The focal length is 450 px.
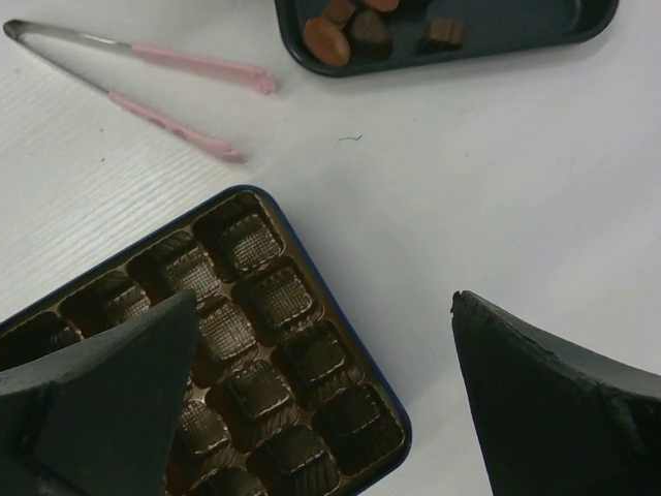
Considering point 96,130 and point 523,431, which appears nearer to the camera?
point 523,431

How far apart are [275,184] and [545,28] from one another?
0.233 meters

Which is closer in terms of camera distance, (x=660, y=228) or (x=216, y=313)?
(x=216, y=313)

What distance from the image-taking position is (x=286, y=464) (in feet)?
0.844

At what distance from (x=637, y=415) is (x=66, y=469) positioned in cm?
8.8

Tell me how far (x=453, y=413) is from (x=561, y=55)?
0.273 metres

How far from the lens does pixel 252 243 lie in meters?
0.295

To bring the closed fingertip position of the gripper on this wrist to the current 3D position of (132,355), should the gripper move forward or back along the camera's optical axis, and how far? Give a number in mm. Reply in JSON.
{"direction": "back", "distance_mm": 51}

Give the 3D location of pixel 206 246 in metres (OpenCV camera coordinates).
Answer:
(-0.077, -0.001, 0.275)

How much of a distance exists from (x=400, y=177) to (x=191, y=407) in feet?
0.672

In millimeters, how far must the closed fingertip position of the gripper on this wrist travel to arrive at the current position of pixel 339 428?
142

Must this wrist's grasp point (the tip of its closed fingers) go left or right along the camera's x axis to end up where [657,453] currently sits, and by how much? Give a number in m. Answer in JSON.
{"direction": "right", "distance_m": 0.044}

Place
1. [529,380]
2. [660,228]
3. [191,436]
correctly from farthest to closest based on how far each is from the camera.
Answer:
1. [660,228]
2. [191,436]
3. [529,380]

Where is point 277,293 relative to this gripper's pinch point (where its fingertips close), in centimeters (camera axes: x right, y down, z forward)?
(-3.1, 1.1, 13.0)

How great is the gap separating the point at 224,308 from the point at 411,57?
208 millimetres

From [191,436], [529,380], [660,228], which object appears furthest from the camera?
[660,228]

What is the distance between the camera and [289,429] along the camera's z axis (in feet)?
0.835

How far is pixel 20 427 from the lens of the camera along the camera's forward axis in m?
0.063

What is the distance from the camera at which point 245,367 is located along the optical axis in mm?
284

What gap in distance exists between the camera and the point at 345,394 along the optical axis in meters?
0.259

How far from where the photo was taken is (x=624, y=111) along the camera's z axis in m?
0.331

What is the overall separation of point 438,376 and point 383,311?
0.059m

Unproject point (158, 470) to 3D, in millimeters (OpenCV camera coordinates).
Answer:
(-44, 57, 113)

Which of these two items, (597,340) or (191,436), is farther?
(597,340)

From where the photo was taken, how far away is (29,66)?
0.996 feet

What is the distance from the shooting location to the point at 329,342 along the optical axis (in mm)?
293

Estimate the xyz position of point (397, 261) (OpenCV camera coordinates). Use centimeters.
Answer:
(4.6, 1.0, 31.1)
